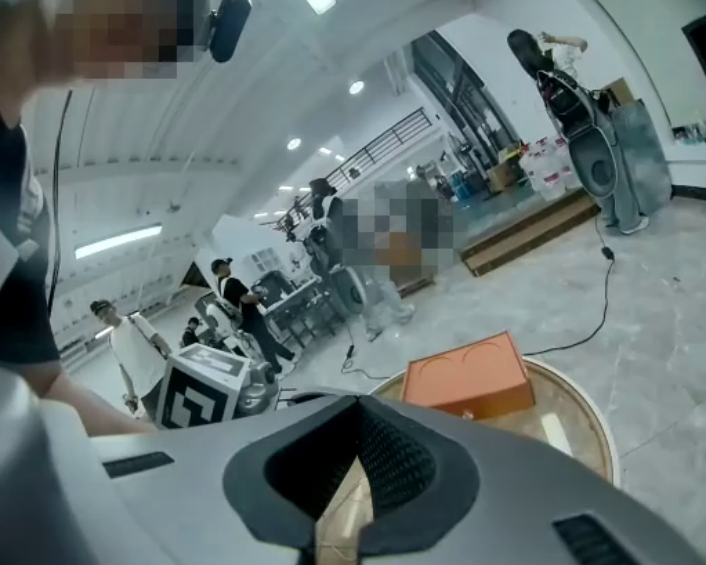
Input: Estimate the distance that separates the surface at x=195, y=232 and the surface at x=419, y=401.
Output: 4.65 meters
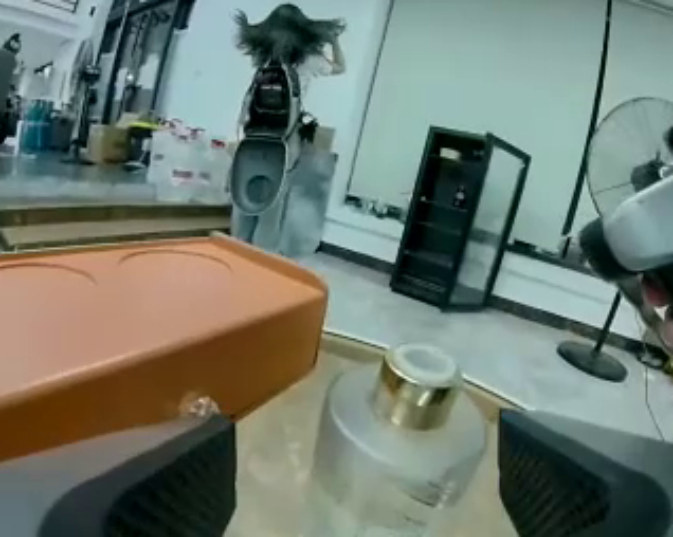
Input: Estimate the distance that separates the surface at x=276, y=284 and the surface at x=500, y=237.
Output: 1.95 meters
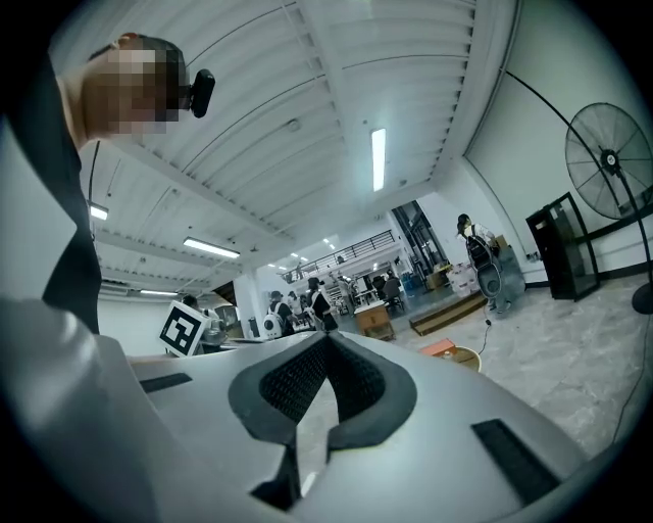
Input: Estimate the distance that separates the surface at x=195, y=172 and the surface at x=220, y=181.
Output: 0.35 meters
